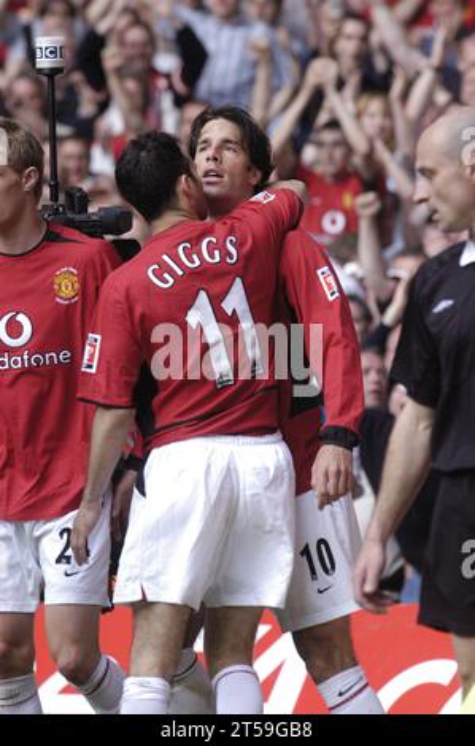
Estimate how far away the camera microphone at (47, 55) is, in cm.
1356.2
